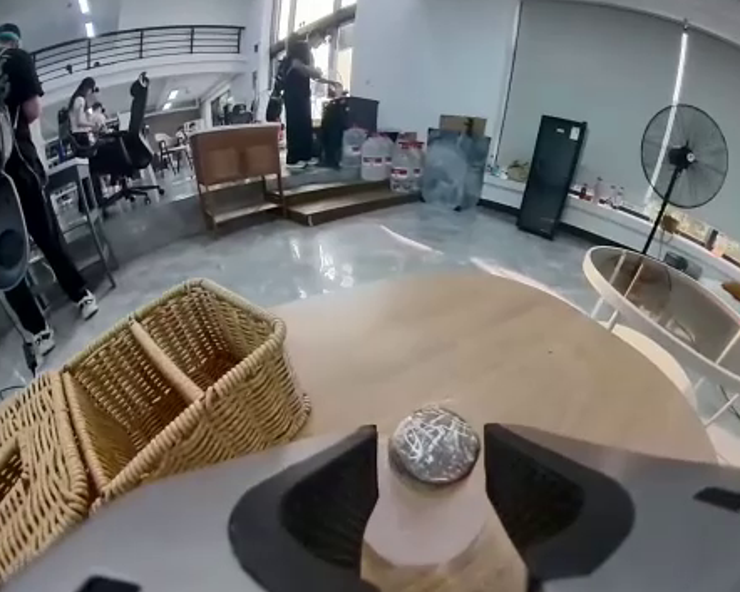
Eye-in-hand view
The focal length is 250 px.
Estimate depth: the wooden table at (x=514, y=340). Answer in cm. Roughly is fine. 27 cm, roughly.
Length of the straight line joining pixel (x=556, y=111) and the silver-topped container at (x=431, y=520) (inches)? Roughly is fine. I'd say 132 in.
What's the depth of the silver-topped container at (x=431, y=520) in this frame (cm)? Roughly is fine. 14 cm, roughly.
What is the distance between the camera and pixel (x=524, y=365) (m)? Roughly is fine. About 0.24 m.
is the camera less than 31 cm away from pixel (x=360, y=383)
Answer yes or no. Yes.
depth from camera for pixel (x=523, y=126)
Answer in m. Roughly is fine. Approximately 2.19 m.
